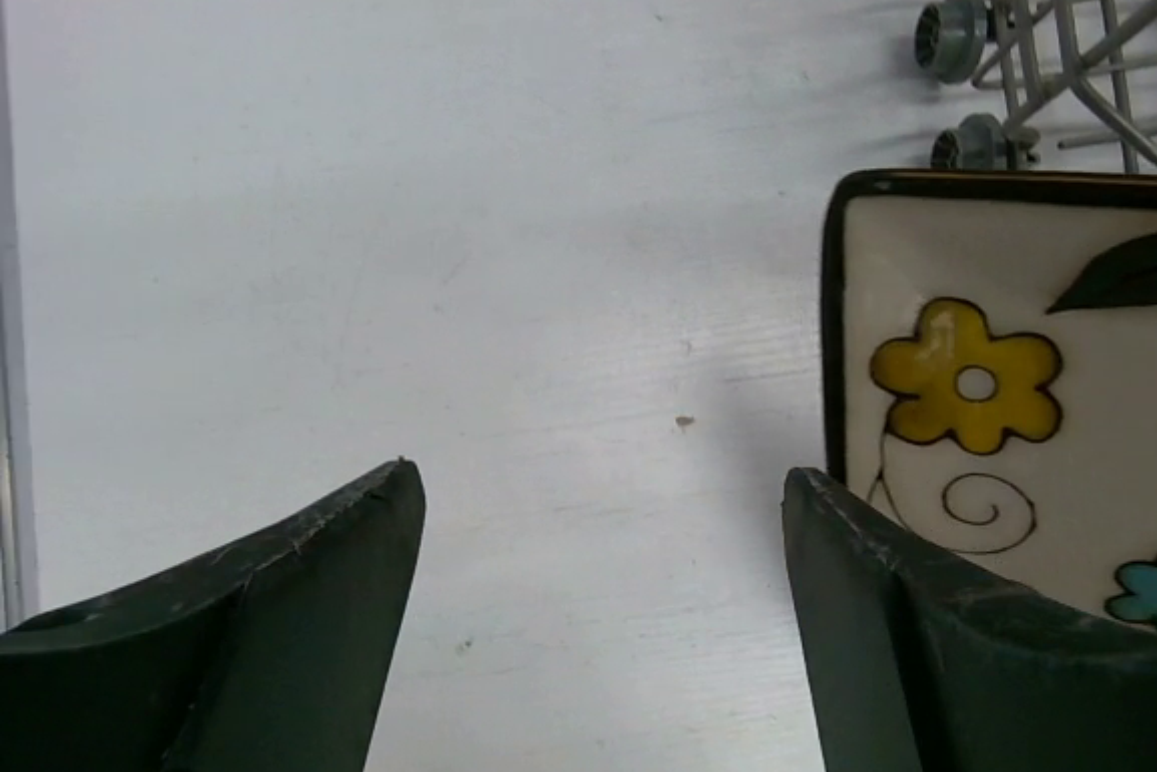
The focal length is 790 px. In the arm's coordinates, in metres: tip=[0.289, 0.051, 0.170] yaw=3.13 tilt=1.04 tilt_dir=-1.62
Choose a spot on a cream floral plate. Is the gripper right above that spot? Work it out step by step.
Cream floral plate: at (1053, 367)
Spot straight below the gripper: (592, 500)
Offset right in the picture ~ 0.106 m
Offset up in the picture ~ 0.027 m
Picture right, in the arm's axes = (cos(yaw), sin(yaw)) = (cos(3.13), sin(3.13)) = (-1.000, 0.012)
Picture up, in the arm's axes = (-sin(yaw), cos(yaw)) = (-0.012, -1.000)
Move = offset right * picture right + offset up * picture up = 0.106 * (-1.000, 0.012) + 0.027 * (-0.012, -1.000) = (-0.106, -0.026) m
Target = tip + move = (0.289, 0.051) + (-0.106, -0.026) = (0.183, 0.025) m
Distance to move = sqrt((-0.106)**2 + (-0.026)**2) = 0.109 m
Lined up (within 0.02 m)? 0.109 >= 0.02, so no
